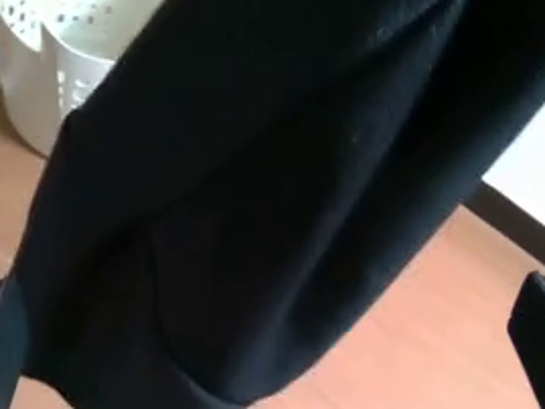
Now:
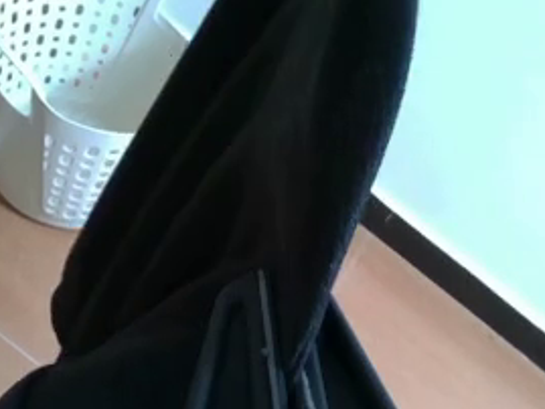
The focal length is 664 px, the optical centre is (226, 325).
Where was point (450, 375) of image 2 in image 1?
[482, 299]
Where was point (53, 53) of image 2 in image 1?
out of view
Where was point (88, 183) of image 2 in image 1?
hidden
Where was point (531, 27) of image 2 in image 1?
out of view
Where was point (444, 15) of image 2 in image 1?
out of view
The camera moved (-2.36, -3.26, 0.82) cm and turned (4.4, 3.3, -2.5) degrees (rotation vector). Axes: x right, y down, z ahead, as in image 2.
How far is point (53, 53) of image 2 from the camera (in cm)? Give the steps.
Same point in image 1: out of view, so can't triangulate
Depth by eye ≈ 129.0 cm
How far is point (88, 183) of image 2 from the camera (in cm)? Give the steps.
Same point in image 1: hidden, so can't triangulate
Depth by eye ≈ 113.4 cm
